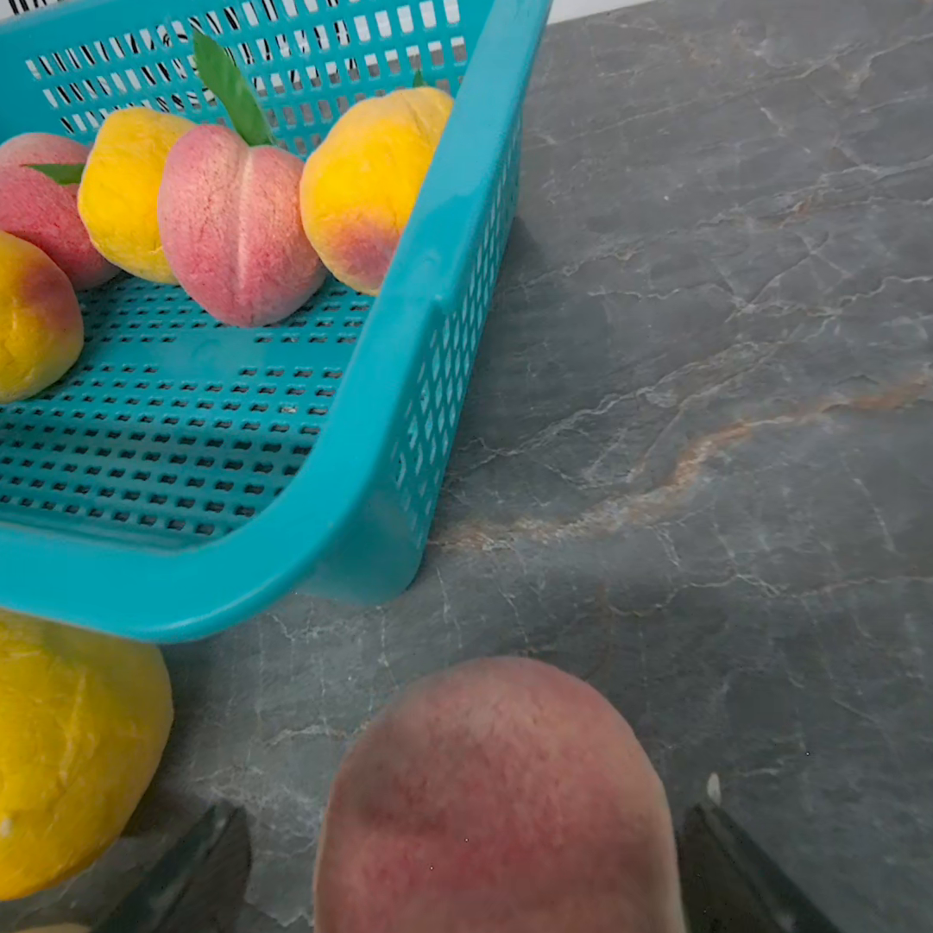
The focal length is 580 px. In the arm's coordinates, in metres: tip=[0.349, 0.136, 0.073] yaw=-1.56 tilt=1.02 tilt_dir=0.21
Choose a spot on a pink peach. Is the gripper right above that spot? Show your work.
Pink peach: at (496, 758)
Spot straight below the gripper: (500, 775)
Error right in the picture ≈ -0.001 m
Error up in the picture ≈ 0.002 m
Picture right, in the arm's axes = (cos(yaw), sin(yaw)) = (cos(-1.56), sin(-1.56)) = (0.011, -1.000)
Picture up, in the arm's axes = (-sin(yaw), cos(yaw)) = (1.000, 0.011)
Move = error right × picture right + error up × picture up = -0.001 × (0.011, -1.000) + 0.002 × (1.000, 0.011) = (0.002, 0.001) m
Goal = tip + move = (0.349, 0.136) + (0.002, 0.001) = (0.351, 0.137) m
Distance to move = √(0.002² + 0.001²) = 0.002 m
Lined up (within 0.02 m)? 0.002 < 0.02, so yes
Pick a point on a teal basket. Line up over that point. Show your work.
Teal basket: at (10, 551)
Spot straight below the gripper: (500, 775)
Error right in the picture ≈ -0.079 m
Error up in the picture ≈ 0.031 m
Picture right, in the arm's axes = (cos(yaw), sin(yaw)) = (cos(-1.56), sin(-1.56)) = (0.011, -1.000)
Picture up, in the arm's axes = (-sin(yaw), cos(yaw)) = (1.000, 0.011)
Move = error right × picture right + error up × picture up = -0.079 × (0.011, -1.000) + 0.031 × (1.000, 0.011) = (0.030, 0.079) m
Goal = tip + move = (0.349, 0.136) + (0.030, 0.079) = (0.379, 0.215) m
Distance to move = √(0.030² + 0.079²) = 0.085 m
Lined up to begin with (within 0.02 m)? 0.085 ≥ 0.02, so no
